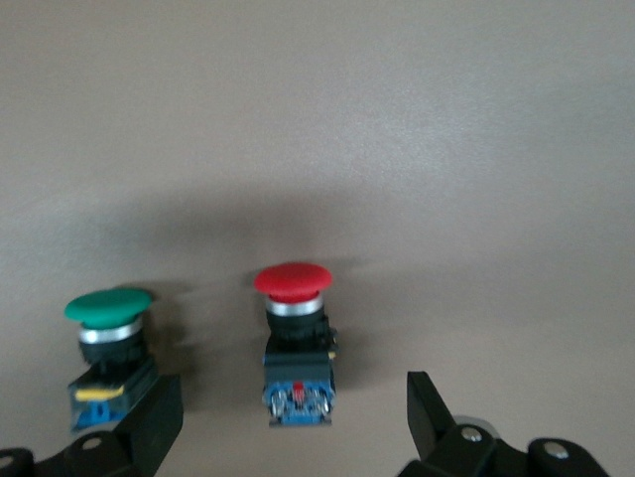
Q1. When pixel columns are numbered from the left, which object has the smaller column index, the green-capped button @ column 106, row 308 or the red button @ column 296, row 282?
A1. The green-capped button

Q2. Suppose I rotate this shot 90° clockwise to make it portrait. Will the red button @ column 296, row 282 sit lower or higher in the frame than the green-capped button @ column 106, row 308?
A2. Lower

